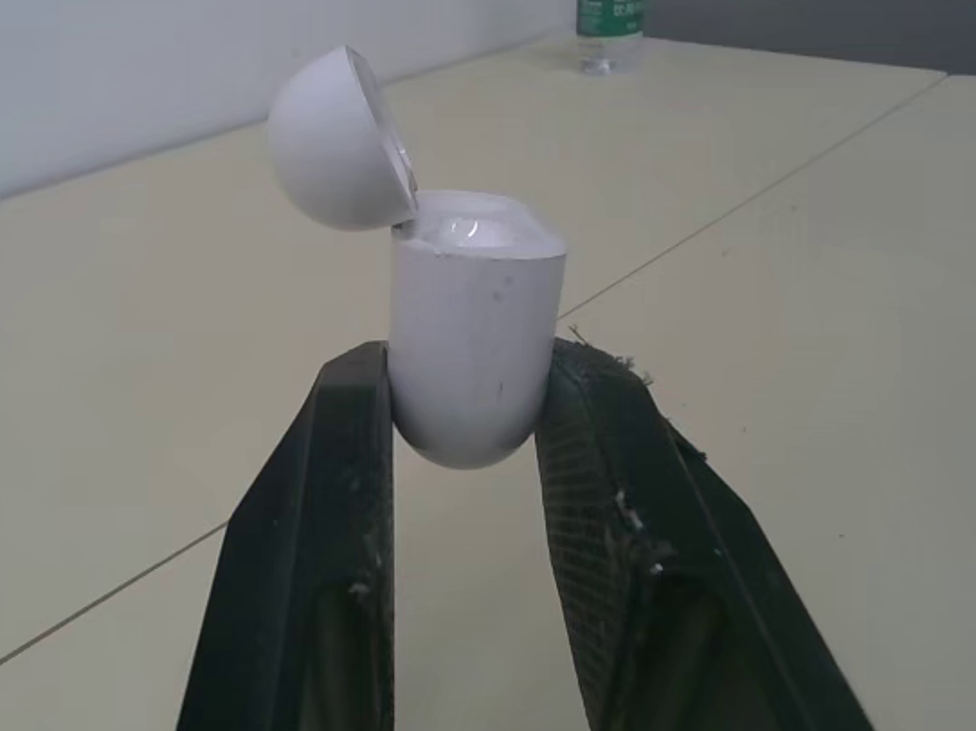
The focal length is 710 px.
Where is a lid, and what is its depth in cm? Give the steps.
Pixel: (343, 168)
Edge pixels: (302, 68), (367, 228)
Apparent span = √((367 − 302)² + (228 − 68)²) = 173 px
Actual span ≈ 1.9 cm
Depth = focal length × actual span ÷ apparent span = 710 × 1.9 ÷ 173 = 7.8 cm
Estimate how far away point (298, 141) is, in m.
0.076
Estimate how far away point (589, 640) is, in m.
0.071
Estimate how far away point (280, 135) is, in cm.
7.7
